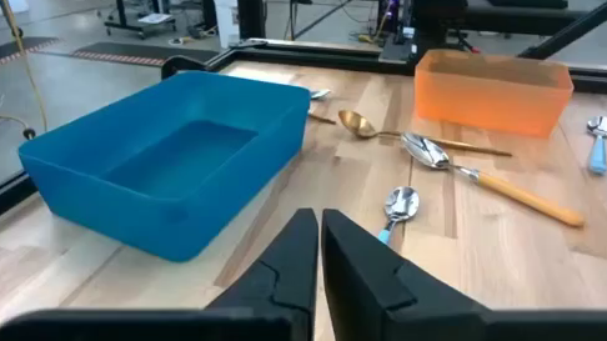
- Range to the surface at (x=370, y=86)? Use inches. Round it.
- about 26 inches
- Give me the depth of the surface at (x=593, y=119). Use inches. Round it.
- about 21 inches
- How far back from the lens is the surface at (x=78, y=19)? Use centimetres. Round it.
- about 478 centimetres
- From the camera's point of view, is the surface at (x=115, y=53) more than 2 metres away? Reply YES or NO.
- YES
